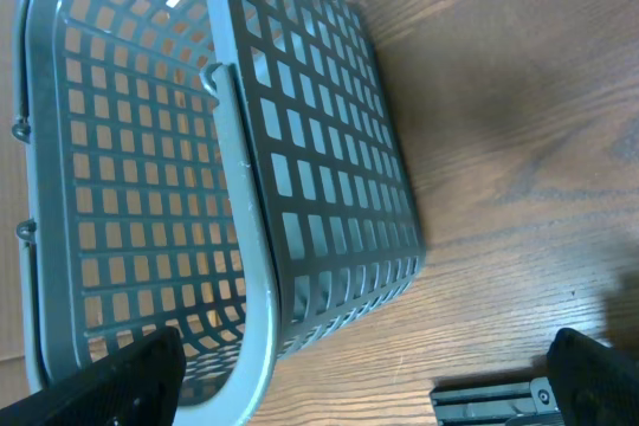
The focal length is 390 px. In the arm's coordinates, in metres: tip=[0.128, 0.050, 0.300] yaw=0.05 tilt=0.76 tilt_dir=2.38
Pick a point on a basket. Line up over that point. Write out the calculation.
Basket: pixel (200, 110)
Going straight down, the gripper lands at: (544, 271)
Offset right in the picture ≈ -0.349 m
Offset up in the picture ≈ 0.177 m
Picture right, in the arm's axes = (cos(yaw), sin(yaw)) = (cos(0.05), sin(0.05)) = (0.999, 0.050)
Picture up, in the arm's axes = (-sin(yaw), cos(yaw)) = (-0.050, 0.999)
Move = offset right · picture right + offset up · picture up = -0.349 · (0.999, 0.050) + 0.177 · (-0.050, 0.999) = (-0.358, 0.159) m
Target = tip + move = (0.128, 0.050) + (-0.358, 0.159) = (-0.230, 0.209) m
Distance to move = √((-0.358)² + 0.159²) = 0.392 m
Lined up before the move (within 0.02 m)? 0.392 ≥ 0.02, so no
